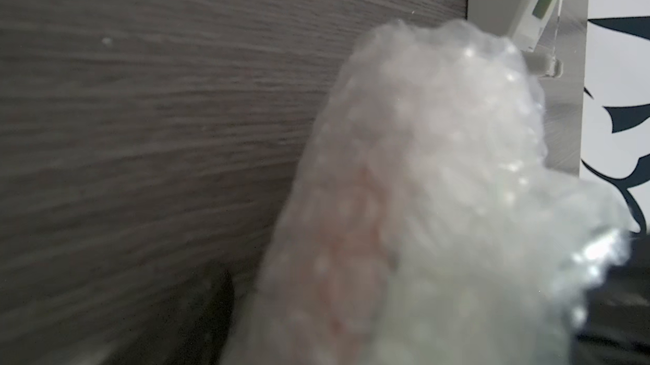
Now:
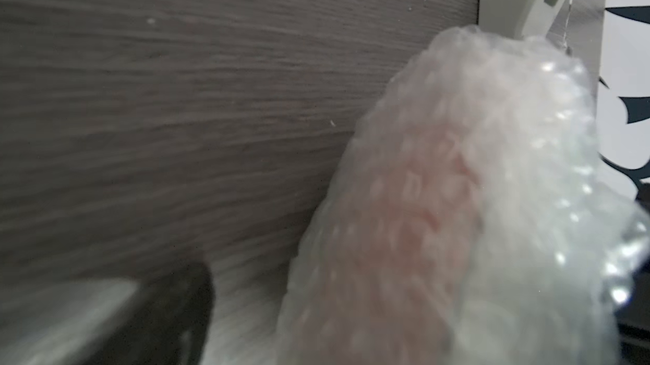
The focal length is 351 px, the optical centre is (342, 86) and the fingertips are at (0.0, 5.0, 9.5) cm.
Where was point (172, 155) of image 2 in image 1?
[132, 192]
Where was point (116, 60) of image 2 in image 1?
[64, 86]
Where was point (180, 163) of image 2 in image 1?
[142, 200]
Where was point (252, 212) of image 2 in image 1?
[225, 249]
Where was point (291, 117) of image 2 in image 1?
[270, 142]
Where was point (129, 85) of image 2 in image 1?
[79, 114]
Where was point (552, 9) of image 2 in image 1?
[540, 22]
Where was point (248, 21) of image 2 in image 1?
[220, 38]
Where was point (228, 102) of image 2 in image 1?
[199, 129]
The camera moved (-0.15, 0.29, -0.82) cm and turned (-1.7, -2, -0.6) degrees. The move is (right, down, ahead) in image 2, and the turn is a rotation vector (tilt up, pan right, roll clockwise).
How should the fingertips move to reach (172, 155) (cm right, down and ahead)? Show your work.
Same point in image 1: (132, 192)
Lens distortion: small
Without the rotation = (132, 192) rotated by (1.7, 2, 0.6) degrees = (149, 177)
Parallax in x = 149 - 172 = -23 px
Pixels from centre = 149 - 342 = -193 px
Depth = (focal length × move right - pixels from centre × move ahead) / parallax = (351 × (-0.15) - (-193) × (-0.82)) / (-23) = (-52.65 - 158.26) / (-23) = -210.91 / (-23) = 9.2 cm
Right of the camera = (x - centre x) × depth / focal length = (172 - 342) × 9.2 / 351 = -4.5 cm
Down from the camera = (y - centre y) × depth / focal length = (155 - 86) × 9.2 / 351 = 1.8 cm
From the fingertips = (right, down, depth) - fingertips = (-4.5, 1.8, 9.2) - (0.0, 5.0, 9.5) = (-4.5, -3.2, -0.3) cm
Between the fingers? no
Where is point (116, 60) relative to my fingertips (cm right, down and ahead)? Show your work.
Same point in image 1: (64, 86)
Lens distortion: small
Without the rotation = (64, 86) rotated by (1.7, 2, 0.6) degrees = (83, 73)
Parallax in x = 83 - 116 = -33 px
Pixels from centre = 83 - 342 = -259 px
Depth = (focal length × move right - pixels from centre × move ahead) / parallax = (351 × (-0.15) - (-259) × (-0.82)) / (-33) = (-52.65 - 212.38) / (-33) = -265.03 / (-33) = 8.0 cm
Right of the camera = (x - centre x) × depth / focal length = (116 - 342) × 8.0 / 351 = -5.2 cm
Down from the camera = (y - centre y) × depth / focal length = (60 - 86) × 8.0 / 351 = -0.6 cm
From the fingertips = (right, down, depth) - fingertips = (-5.2, -0.6, 8.0) - (0.0, 5.0, 9.5) = (-5.2, -5.6, -1.5) cm
Between the fingers? no
